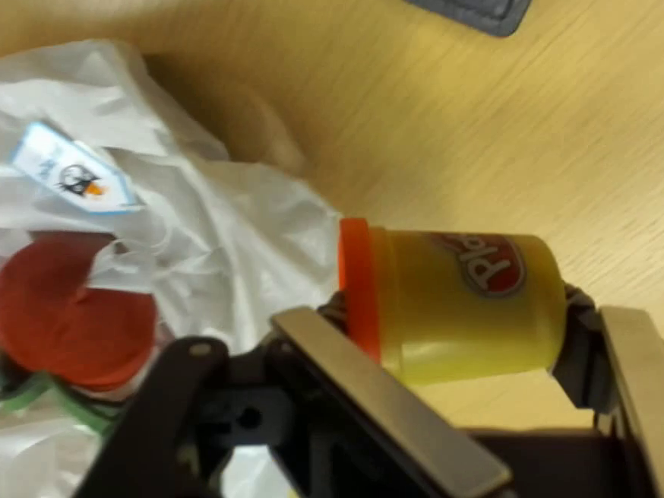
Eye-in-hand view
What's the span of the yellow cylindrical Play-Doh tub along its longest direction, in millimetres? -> In real life, the yellow cylindrical Play-Doh tub is about 53 millimeters long.
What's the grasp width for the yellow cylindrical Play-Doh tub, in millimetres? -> The yellow cylindrical Play-Doh tub is roughly 36 millimeters across.
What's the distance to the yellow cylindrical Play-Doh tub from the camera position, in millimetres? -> The camera sees the yellow cylindrical Play-Doh tub at a depth of 130 millimeters.
